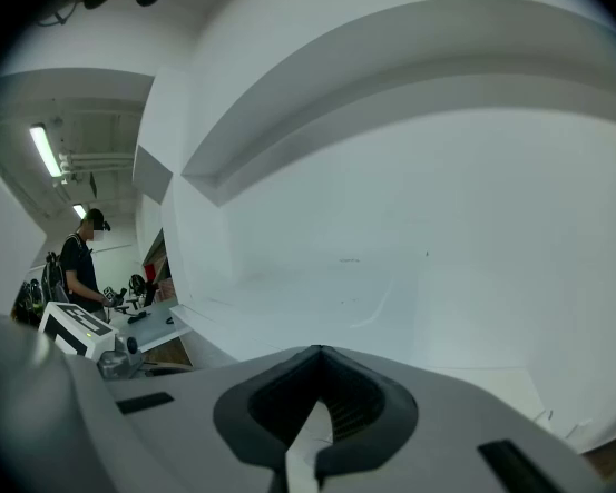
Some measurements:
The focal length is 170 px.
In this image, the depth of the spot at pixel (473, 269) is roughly 9.3 inches.
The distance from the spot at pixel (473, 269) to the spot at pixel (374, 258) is 8.4 inches.
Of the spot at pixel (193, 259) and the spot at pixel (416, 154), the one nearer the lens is the spot at pixel (416, 154).
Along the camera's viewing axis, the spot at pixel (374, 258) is 14.2 inches out.
